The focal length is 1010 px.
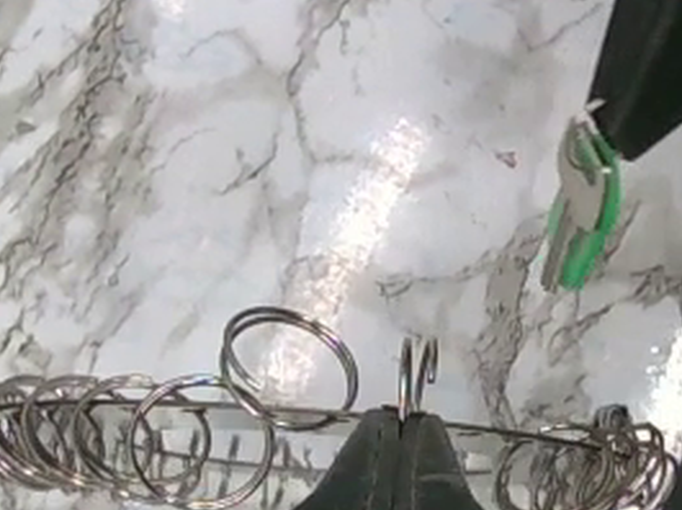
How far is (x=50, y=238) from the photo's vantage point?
38.0cm

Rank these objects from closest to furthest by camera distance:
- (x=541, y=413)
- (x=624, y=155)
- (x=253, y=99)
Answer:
(x=624, y=155)
(x=541, y=413)
(x=253, y=99)

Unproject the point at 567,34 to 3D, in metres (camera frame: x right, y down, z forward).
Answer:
(0.093, -0.090, 0.411)

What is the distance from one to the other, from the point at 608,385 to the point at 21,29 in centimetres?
26.3

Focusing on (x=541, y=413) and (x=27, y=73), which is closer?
(x=541, y=413)

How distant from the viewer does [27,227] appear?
1.250 feet

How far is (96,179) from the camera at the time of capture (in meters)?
0.388

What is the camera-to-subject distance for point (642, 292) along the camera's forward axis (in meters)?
0.375

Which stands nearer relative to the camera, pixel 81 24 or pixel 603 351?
pixel 603 351

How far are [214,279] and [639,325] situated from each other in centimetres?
15.9

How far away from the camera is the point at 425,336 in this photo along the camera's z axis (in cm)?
36.9

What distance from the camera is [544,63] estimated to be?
40.7 centimetres

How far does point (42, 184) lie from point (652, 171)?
23.3 cm

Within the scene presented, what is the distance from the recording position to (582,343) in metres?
0.368

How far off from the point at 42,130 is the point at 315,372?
13.9cm

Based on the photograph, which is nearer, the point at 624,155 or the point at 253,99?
the point at 624,155

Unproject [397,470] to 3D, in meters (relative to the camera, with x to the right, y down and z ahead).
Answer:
(0.007, 0.025, 0.116)

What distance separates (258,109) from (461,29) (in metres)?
0.089

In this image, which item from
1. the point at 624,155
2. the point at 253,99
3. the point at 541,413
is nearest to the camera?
the point at 624,155

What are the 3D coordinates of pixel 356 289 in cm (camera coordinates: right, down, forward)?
(0.6, 1.3, 37.5)

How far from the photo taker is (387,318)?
371mm

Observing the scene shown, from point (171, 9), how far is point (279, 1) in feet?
0.139

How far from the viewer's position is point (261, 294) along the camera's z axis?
0.374 m
